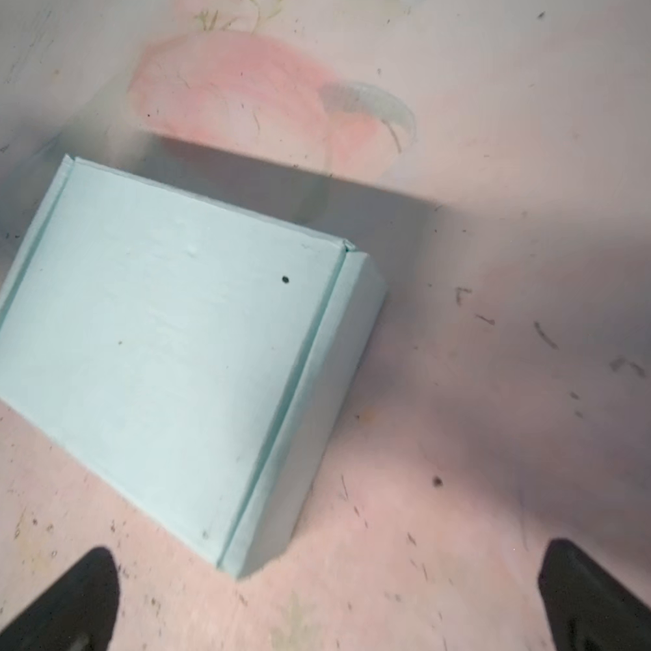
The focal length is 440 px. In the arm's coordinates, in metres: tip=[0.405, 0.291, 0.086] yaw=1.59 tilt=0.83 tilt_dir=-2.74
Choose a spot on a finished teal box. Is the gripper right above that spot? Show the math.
Finished teal box: pixel (184, 317)
Going straight down, the gripper lands at: (393, 522)
Error right in the picture ≈ -0.063 m
Error up in the picture ≈ 0.065 m
Picture right, in the arm's axes = (cos(yaw), sin(yaw)) = (cos(1.59), sin(1.59)) = (-0.019, 1.000)
Picture up, in the arm's axes = (-sin(yaw), cos(yaw)) = (-1.000, -0.019)
Move = error right * picture right + error up * picture up = -0.063 * (-0.019, 1.000) + 0.065 * (-1.000, -0.019) = (-0.064, -0.064) m
Target = tip + move = (0.405, 0.291) + (-0.064, -0.064) = (0.341, 0.227) m
Distance to move = sqrt((-0.064)^2 + (-0.064)^2) = 0.091 m
Lined up (within 0.02 m)? 0.091 >= 0.02, so no
